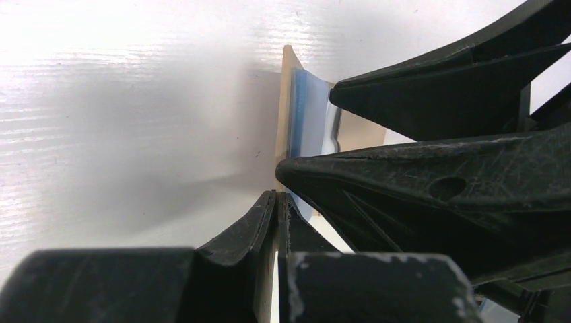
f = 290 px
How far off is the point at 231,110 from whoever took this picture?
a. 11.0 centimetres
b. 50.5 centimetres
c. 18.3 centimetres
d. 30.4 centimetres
c.
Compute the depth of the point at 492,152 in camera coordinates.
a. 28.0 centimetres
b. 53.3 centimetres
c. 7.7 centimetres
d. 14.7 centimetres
c.
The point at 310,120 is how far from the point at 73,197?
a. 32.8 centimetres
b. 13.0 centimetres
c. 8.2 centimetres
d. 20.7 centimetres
b.
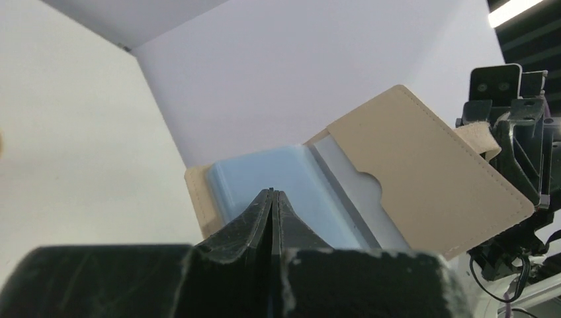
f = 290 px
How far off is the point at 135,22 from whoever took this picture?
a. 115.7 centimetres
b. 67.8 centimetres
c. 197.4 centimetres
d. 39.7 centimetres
b.
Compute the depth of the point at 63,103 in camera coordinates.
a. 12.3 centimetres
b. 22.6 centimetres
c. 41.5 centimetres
c.
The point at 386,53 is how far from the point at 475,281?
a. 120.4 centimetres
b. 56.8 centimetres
b.
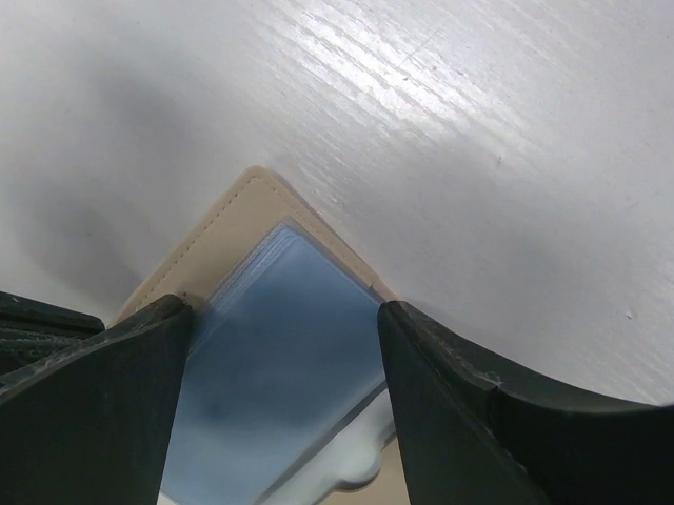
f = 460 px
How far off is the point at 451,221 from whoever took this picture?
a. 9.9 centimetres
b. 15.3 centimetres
b.
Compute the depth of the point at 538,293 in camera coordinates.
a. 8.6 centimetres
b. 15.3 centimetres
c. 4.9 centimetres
b.
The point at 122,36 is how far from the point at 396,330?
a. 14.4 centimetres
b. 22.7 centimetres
a.
